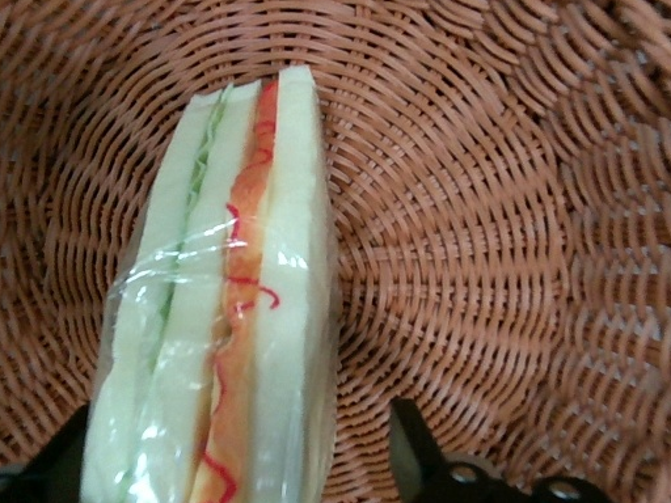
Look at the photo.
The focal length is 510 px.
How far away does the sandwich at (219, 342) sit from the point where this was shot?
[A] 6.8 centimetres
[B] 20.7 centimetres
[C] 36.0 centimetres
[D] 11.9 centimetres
D
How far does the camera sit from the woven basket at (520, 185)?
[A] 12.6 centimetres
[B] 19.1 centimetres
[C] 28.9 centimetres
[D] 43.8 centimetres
B
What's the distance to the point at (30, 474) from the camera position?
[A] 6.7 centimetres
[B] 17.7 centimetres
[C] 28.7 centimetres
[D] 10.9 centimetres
D
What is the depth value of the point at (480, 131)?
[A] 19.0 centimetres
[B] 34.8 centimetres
A
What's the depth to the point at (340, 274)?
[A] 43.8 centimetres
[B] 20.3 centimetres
B
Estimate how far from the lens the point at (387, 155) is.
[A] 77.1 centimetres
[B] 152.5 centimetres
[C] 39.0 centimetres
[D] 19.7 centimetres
D
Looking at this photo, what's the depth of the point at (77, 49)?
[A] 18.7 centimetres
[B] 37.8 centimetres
A
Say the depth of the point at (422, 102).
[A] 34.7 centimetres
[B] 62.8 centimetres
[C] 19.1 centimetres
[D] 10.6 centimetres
C
